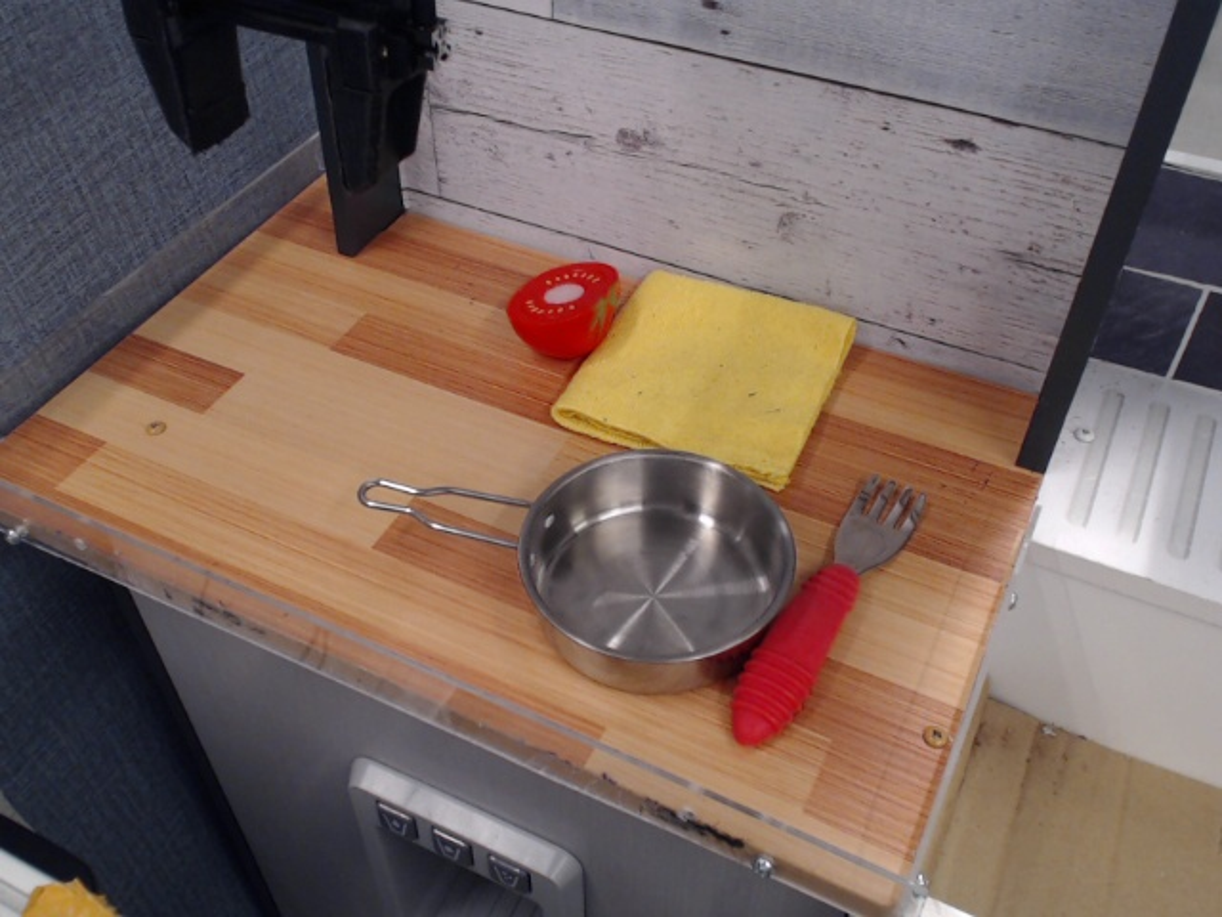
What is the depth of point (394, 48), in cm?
29.5
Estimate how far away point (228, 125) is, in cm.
34.4
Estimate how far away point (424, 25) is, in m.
0.290
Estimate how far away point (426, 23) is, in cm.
29.1
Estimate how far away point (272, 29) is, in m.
0.306
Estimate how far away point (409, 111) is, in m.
0.323
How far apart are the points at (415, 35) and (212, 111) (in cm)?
8.1
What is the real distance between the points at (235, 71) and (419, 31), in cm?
8.1
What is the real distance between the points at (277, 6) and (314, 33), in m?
0.011
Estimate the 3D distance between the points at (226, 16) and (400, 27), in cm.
5.4
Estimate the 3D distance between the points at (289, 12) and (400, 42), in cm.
3.3
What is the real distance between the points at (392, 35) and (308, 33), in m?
0.026
